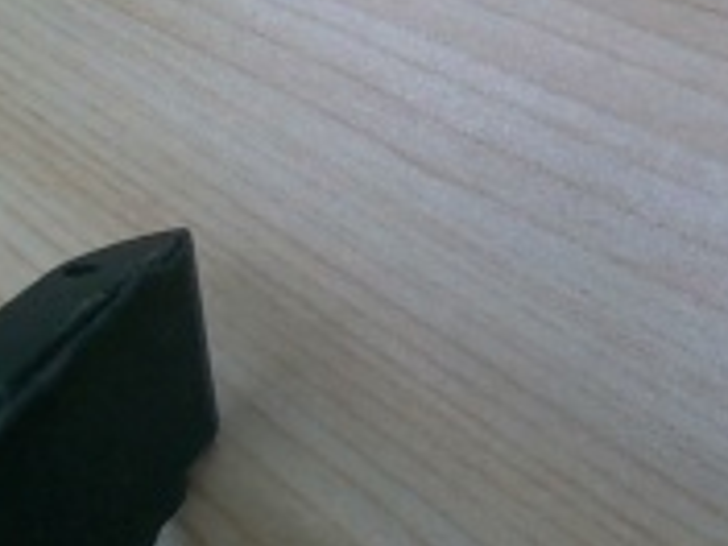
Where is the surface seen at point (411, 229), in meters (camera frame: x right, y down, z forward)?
(0.006, -0.005, 0.111)

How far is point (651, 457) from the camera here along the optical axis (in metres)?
0.095

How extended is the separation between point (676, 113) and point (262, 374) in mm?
59

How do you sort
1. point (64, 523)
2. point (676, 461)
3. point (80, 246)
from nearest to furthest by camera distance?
1. point (64, 523)
2. point (676, 461)
3. point (80, 246)

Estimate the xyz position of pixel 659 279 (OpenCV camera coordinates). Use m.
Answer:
(0.035, 0.001, 0.102)

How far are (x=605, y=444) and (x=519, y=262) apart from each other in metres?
0.024

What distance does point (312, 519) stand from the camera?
3.96 inches

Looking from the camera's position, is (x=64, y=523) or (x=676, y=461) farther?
(x=676, y=461)

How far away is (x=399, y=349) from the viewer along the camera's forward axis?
0.106 m

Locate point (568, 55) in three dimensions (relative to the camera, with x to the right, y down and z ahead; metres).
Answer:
(0.027, -0.029, 0.116)

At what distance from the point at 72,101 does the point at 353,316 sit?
5.0cm

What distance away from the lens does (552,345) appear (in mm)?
102

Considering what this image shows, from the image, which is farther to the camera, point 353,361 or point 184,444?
point 353,361

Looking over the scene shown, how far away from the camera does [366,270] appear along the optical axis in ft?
0.361

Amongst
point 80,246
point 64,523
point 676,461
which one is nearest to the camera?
point 64,523

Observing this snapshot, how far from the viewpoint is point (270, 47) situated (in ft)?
0.411

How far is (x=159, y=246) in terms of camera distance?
0.082 m

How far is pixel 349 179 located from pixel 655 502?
0.053m

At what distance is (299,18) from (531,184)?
0.041 m

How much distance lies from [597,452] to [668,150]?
39mm

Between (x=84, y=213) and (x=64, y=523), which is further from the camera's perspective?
(x=84, y=213)

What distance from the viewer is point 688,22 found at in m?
0.114

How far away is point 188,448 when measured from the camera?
86 millimetres
